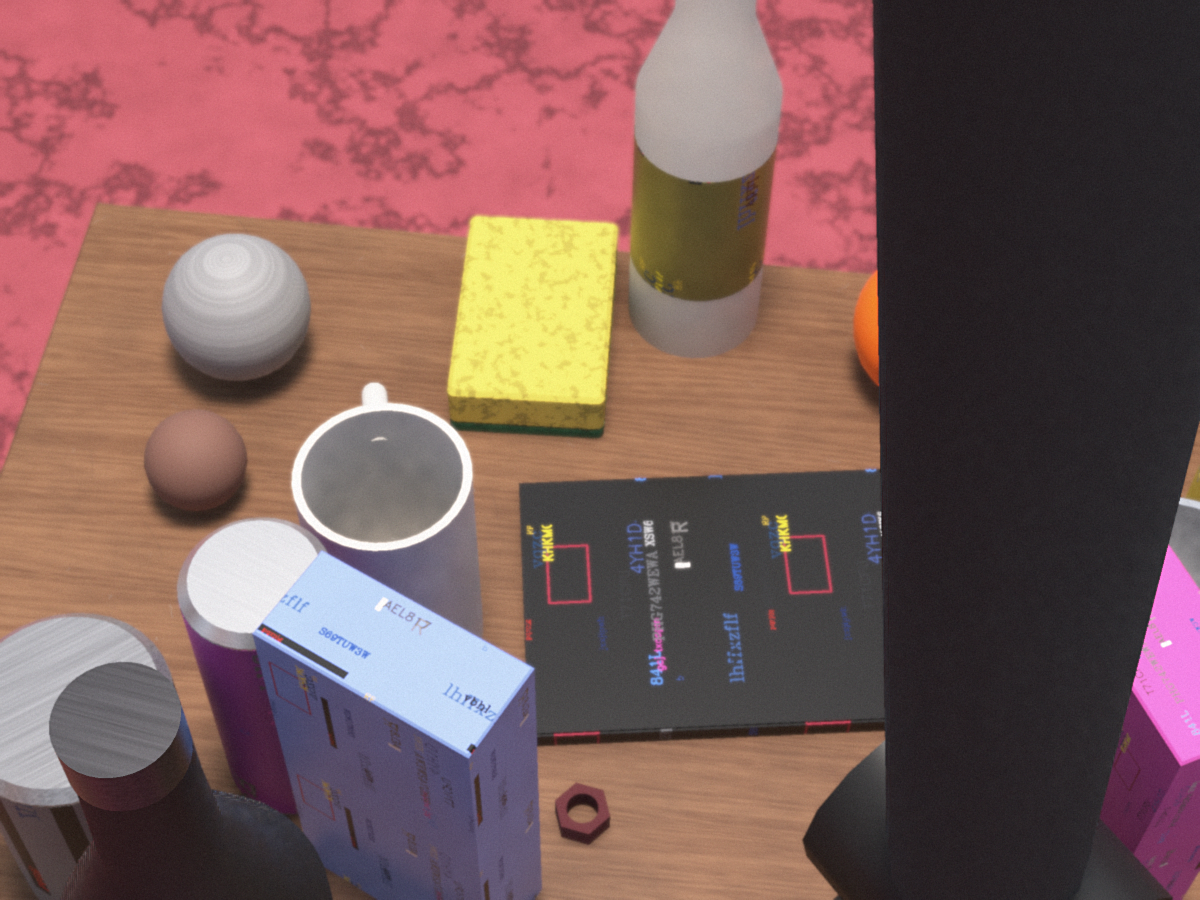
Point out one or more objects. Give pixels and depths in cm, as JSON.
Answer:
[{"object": "box", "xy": [403, 741], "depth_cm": 61.7}, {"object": "ball", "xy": [236, 307], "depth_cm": 84.4}]

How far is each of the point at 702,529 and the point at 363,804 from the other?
0.718ft

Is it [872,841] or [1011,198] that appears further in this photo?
[872,841]

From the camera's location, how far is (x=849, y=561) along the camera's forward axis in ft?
2.72

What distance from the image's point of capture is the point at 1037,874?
52.2cm

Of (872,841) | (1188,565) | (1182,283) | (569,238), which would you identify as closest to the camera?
(1182,283)

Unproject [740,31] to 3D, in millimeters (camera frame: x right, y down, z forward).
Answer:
(54, -161, 767)

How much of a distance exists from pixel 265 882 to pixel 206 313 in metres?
0.38

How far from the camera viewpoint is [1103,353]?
303 mm

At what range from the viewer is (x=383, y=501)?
31.29 inches

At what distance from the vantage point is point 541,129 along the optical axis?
72.30 inches

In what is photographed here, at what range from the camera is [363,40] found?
6.246ft

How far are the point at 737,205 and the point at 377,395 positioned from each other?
6.82 inches

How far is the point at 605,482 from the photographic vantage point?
85.1cm

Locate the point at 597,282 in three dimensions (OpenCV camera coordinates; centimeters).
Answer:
(-0.1, -7.5, 89.2)

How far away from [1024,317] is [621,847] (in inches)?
19.67

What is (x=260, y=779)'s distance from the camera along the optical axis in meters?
0.74

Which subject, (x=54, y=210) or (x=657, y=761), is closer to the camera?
(x=657, y=761)
